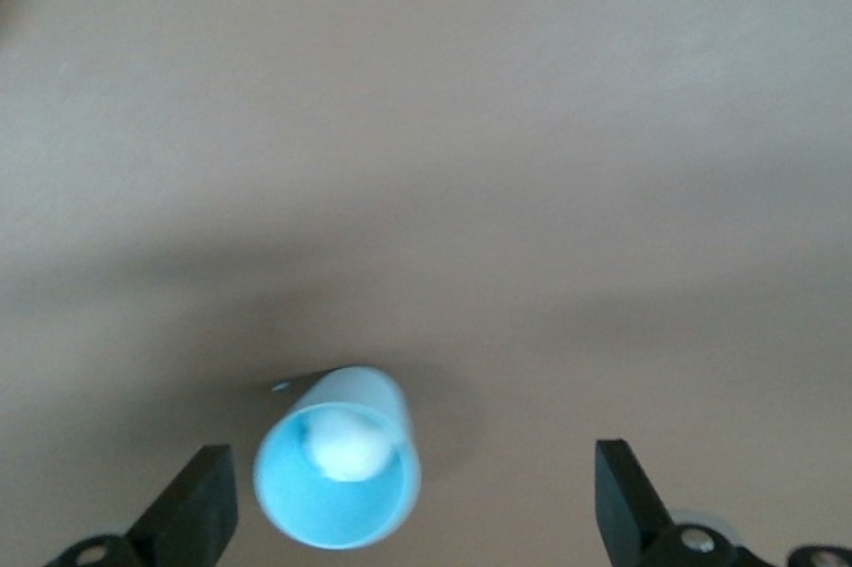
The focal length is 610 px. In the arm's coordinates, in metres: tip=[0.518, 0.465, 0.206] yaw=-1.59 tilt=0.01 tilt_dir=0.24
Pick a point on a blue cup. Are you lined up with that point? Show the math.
Blue cup: pixel (337, 468)
Spot straight below the gripper: (438, 289)
Error right in the image: about -0.058 m
Error up in the image: about -0.094 m
Image right, in the arm's axes = (cos(yaw), sin(yaw)) = (cos(-1.59), sin(-1.59)) = (-0.019, -1.000)
Image up, in the arm's axes = (-sin(yaw), cos(yaw)) = (1.000, -0.019)
Move = error right * image right + error up * image up = -0.058 * (-0.019, -1.000) + (-0.094) * (1.000, -0.019) = (-0.093, 0.060) m
Target = tip + move = (0.518, 0.465) + (-0.093, 0.060) = (0.425, 0.525) m
Length of the move = sqrt((-0.093)^2 + 0.060^2) = 0.111 m
Lined up (within 0.02 m)? 0.111 >= 0.02, so no
